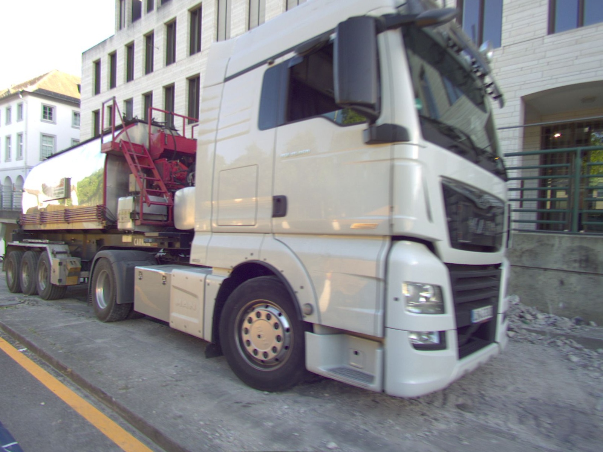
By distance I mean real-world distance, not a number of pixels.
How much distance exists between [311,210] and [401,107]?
0.96 meters

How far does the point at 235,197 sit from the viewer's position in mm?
3602

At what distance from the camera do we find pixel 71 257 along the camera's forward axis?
7.58m

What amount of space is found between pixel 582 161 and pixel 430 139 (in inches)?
166

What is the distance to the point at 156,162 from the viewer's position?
19.9 ft

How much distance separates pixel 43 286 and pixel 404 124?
8265 millimetres

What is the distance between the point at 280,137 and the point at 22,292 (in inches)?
326

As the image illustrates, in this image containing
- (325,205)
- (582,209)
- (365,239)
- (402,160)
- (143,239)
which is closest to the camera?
(402,160)

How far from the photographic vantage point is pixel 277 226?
321 centimetres

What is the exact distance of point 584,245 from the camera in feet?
17.6

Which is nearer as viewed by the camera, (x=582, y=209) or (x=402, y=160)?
(x=402, y=160)

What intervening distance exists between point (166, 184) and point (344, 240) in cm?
414

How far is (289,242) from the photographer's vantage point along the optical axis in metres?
3.10

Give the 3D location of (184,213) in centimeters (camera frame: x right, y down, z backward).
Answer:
(-171, -18, -540)

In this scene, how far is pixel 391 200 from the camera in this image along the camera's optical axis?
8.42 feet

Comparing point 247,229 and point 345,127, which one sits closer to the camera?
point 345,127

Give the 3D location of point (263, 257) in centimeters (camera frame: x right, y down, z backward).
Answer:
(-33, 26, -322)

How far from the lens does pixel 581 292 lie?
5.40m

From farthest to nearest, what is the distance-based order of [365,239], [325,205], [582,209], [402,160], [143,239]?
[582,209] → [143,239] → [325,205] → [365,239] → [402,160]

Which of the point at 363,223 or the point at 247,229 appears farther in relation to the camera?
the point at 247,229

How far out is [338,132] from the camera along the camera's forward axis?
2816mm

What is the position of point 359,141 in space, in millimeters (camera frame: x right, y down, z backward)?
(410, -581, -2695)

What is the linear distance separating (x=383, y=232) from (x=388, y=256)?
17 cm
